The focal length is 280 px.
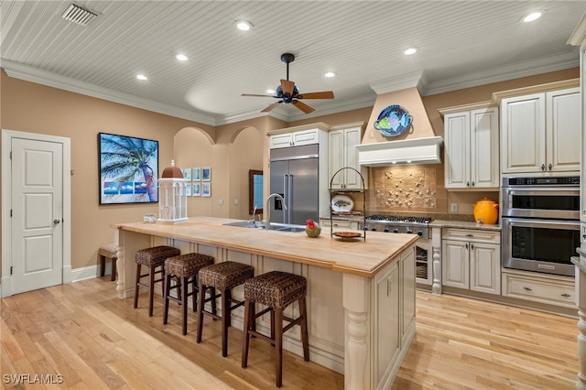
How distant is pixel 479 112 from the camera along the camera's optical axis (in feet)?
11.8

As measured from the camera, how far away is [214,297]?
8.86ft

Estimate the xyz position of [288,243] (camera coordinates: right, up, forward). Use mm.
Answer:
(-32, -371, 2188)

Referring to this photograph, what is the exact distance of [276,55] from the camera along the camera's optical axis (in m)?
3.34

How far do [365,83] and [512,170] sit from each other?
221cm

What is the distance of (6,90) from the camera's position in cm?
354

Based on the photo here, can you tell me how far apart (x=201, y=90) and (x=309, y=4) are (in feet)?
8.54

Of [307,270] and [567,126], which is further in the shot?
[567,126]

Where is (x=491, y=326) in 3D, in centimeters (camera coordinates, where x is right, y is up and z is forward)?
(193, -128, 276)

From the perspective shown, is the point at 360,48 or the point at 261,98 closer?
the point at 360,48

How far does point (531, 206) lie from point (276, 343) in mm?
3098

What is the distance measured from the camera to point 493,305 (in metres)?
3.28

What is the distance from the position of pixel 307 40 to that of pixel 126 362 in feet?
11.0

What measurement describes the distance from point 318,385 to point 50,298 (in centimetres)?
348

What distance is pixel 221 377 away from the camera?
1.99 metres

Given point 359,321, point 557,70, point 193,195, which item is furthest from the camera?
point 193,195

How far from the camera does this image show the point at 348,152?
4.70m

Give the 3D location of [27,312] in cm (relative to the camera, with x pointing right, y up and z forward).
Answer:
(-286, -127, 305)

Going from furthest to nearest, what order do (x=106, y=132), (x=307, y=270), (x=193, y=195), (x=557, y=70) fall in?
(x=193, y=195), (x=106, y=132), (x=557, y=70), (x=307, y=270)

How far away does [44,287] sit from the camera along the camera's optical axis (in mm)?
3824

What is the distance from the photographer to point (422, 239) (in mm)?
3742

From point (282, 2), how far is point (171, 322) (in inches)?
124

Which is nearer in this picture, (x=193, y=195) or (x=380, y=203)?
(x=380, y=203)
